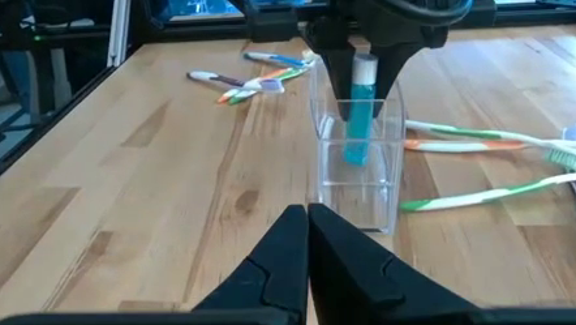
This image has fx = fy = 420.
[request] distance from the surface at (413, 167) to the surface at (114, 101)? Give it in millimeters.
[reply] About 388mm apart.
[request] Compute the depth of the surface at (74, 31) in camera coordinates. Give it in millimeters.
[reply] It's about 796mm away.
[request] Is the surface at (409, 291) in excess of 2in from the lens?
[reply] Yes.
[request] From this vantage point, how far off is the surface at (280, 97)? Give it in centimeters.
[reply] Looks like 51.6cm.
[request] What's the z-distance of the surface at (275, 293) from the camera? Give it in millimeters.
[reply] It's roughly 62mm from the lens.
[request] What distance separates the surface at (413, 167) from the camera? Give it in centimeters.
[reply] I'd estimate 37.6cm.
